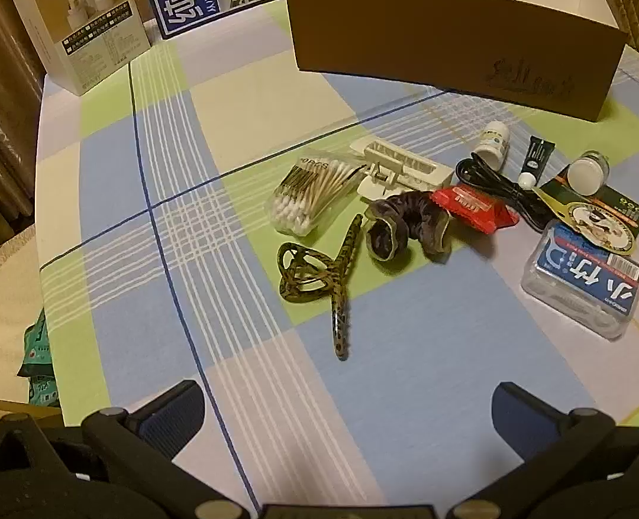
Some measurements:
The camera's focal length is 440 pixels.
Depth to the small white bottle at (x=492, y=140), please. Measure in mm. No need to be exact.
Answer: 349 millimetres
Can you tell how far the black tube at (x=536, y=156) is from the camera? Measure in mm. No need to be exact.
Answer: 352 millimetres
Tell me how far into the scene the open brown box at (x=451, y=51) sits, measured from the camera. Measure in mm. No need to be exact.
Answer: 395 millimetres
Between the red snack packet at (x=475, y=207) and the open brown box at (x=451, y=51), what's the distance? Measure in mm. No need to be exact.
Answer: 202 millimetres
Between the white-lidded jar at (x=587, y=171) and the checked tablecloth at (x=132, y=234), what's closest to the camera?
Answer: The white-lidded jar
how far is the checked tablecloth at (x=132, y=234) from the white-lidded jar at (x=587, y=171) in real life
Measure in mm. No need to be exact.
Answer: 398 millimetres
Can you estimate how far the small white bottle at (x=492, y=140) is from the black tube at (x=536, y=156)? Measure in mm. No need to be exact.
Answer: 47 millimetres
